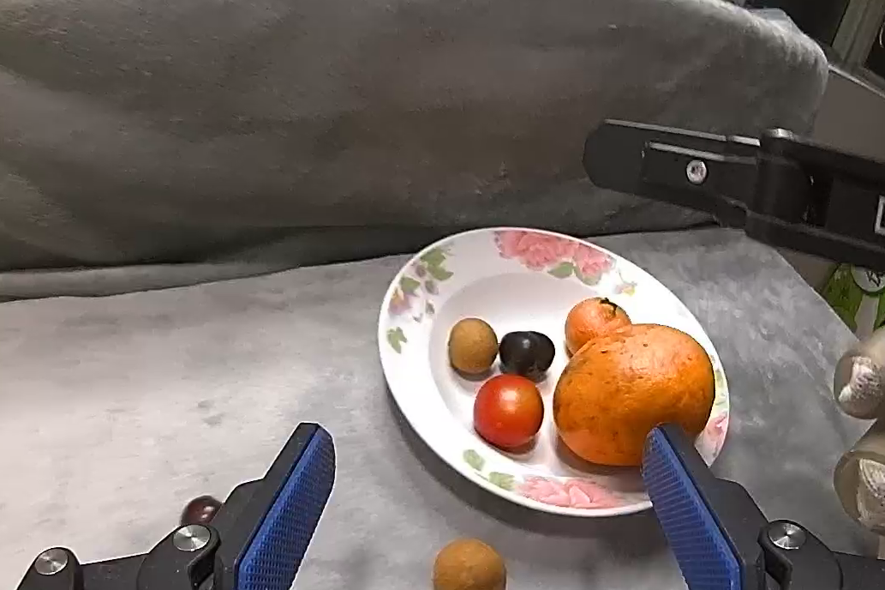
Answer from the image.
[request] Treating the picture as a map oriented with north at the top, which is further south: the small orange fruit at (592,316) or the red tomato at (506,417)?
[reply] The red tomato.
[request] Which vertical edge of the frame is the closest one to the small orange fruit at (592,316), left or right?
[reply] Right.
